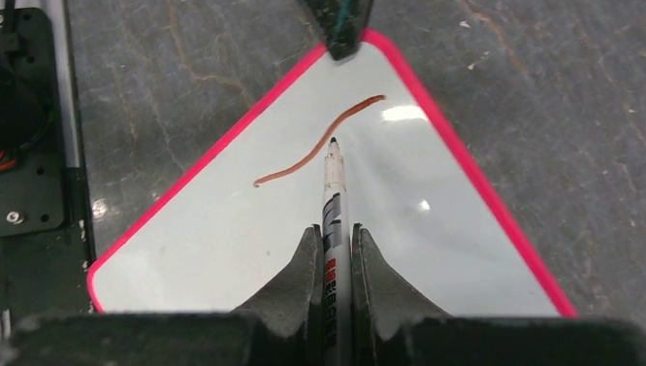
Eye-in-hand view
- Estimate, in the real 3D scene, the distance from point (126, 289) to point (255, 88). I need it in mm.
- 206 millimeters
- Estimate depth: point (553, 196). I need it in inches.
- 16.1 inches
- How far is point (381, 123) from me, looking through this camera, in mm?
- 196 millimeters
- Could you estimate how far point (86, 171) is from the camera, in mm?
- 376 millimeters
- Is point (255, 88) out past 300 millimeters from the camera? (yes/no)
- Yes
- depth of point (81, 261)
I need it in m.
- 0.361 meters
